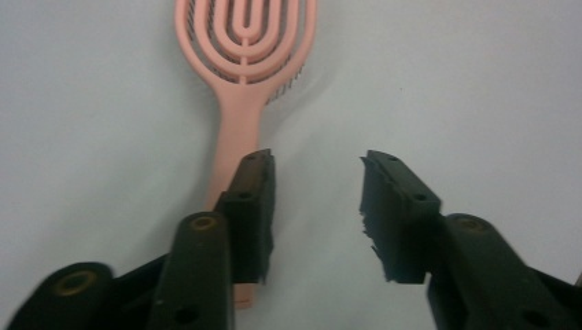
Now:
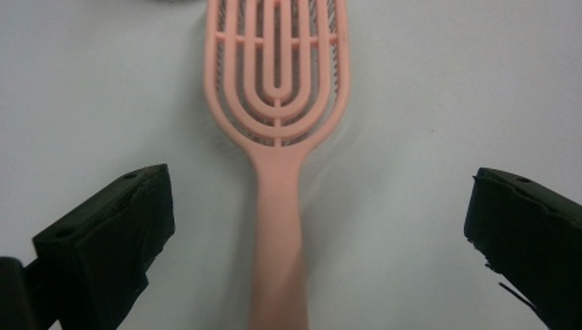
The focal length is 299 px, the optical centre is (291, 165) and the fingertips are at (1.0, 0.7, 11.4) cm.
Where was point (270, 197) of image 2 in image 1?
[229, 128]
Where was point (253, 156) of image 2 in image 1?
[218, 90]
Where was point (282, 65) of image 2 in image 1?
[252, 5]
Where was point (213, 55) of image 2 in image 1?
out of view
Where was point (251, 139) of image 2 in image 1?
[217, 75]
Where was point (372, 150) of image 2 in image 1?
[340, 102]
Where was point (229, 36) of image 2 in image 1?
out of view
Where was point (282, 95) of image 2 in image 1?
[250, 35]
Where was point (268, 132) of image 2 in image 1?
[234, 70]
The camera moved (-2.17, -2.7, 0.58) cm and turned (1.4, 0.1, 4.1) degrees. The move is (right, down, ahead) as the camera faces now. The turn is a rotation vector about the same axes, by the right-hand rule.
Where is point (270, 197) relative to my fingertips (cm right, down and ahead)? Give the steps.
In image 1: (229, 128)
Lens distortion: small
With the camera's turn undone = (229, 128) rotated by (-1.4, -0.1, -4.1) degrees = (226, 140)
Shift in y = 140 - 197 = -57 px
Pixels from centre = 140 - 165 = -25 px
Depth = (focal length * move down - pixels from centre * move ahead) / shift = (299 * (-2.7) - (-25) * 0.58) / (-57) = (-807.3 - (-14.5)) / (-57) = -792.8 / (-57) = 13.9 cm
Right of the camera = (x - centre x) * depth / focal length = (270 - 291) * 13.9 / 299 = -1.0 cm
Down from the camera = (y - centre y) * depth / focal length = (197 - 165) * 13.9 / 299 = 1.5 cm
Offset = (right, down, depth) - fingertips = (-1.0, 1.5, 13.9) - (1.0, 0.7, 11.4) = (-2.0, 0.8, 2.5) cm
Is that point where the fingertips would close? no
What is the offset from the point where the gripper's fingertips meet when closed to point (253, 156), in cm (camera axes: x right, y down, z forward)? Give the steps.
In image 1: (218, 90)
Lens distortion: small
With the camera's turn undone = (218, 90) rotated by (-1.4, -0.1, -4.1) degrees = (213, 103)
Shift in y = 103 - 156 = -53 px
Pixels from centre = 103 - 165 = -62 px
Depth = (focal length * move down - pixels from centre * move ahead) / shift = (299 * (-2.7) - (-62) * 0.58) / (-53) = (-807.3 - (-35.96)) / (-53) = -771.34 / (-53) = 14.6 cm
Right of the camera = (x - centre x) * depth / focal length = (253 - 291) * 14.6 / 299 = -1.9 cm
Down from the camera = (y - centre y) * depth / focal length = (156 - 165) * 14.6 / 299 = -0.4 cm
Offset = (right, down, depth) - fingertips = (-1.9, -0.4, 14.6) - (1.0, 0.7, 11.4) = (-2.9, -1.1, 3.2) cm
Is that point where the fingertips would close? no
